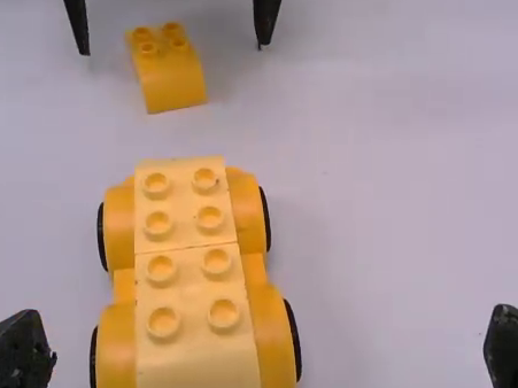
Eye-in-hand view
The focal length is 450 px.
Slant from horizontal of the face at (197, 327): 3 degrees
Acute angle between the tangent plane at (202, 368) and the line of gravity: 63 degrees
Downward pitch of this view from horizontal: 52 degrees
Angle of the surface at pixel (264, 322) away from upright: 82 degrees
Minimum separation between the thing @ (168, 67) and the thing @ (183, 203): 7.4 cm
